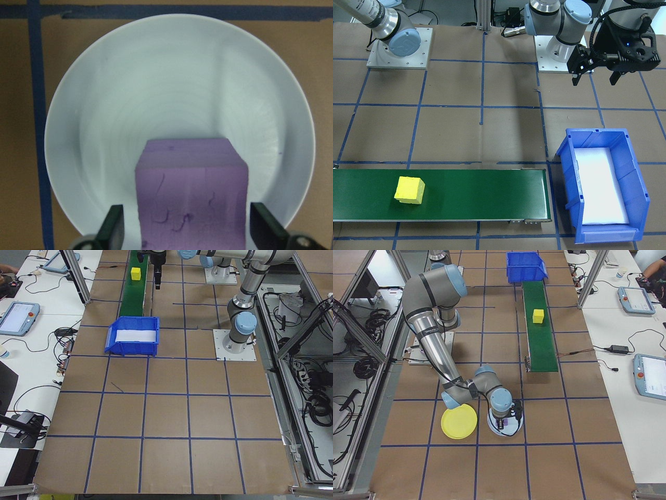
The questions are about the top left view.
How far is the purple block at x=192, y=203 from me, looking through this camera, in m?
I'd estimate 0.131 m.
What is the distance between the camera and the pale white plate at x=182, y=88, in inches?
About 7.1 in.
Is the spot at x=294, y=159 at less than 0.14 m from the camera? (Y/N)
N
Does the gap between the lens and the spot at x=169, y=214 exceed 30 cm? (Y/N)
N
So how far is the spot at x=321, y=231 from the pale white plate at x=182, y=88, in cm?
Roughly 16.5 cm in a straight line.
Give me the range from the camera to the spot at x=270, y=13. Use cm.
17.2 cm, roughly.
